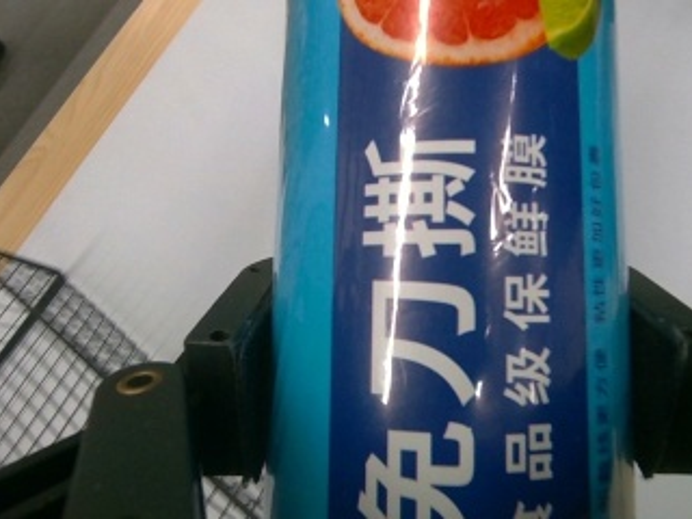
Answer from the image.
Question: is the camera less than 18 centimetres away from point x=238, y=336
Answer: Yes

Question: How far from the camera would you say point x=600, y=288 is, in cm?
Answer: 6.4 centimetres

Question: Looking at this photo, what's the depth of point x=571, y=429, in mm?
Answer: 62 millimetres

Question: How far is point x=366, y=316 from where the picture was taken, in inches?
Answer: 2.5 inches

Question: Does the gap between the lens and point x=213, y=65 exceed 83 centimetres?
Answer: No

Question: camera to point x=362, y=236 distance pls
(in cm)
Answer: 6.5 centimetres

